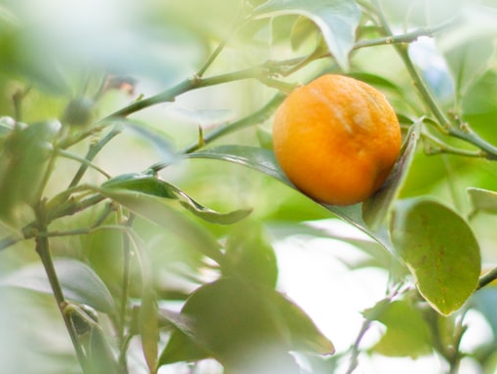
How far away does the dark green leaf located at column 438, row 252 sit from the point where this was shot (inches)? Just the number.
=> 17.4
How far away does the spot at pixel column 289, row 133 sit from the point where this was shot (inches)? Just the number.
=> 17.5
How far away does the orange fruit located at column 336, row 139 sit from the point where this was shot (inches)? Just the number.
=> 17.1
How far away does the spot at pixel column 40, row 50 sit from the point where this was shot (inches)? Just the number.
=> 13.7
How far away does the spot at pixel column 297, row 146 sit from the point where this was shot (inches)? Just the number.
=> 17.4
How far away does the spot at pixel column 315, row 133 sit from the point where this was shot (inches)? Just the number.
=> 17.2
